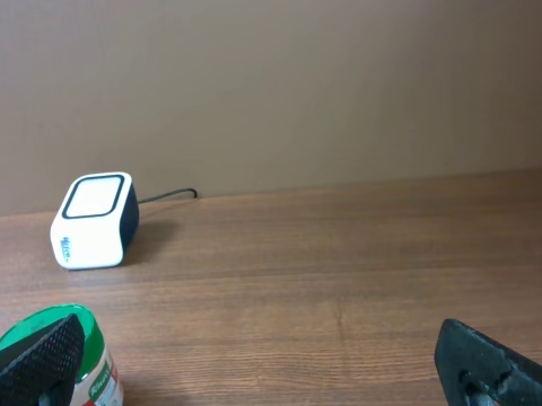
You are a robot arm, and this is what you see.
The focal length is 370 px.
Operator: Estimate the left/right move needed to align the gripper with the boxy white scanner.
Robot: left 20.8 centimeters
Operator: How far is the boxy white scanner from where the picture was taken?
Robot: 45.3 centimeters
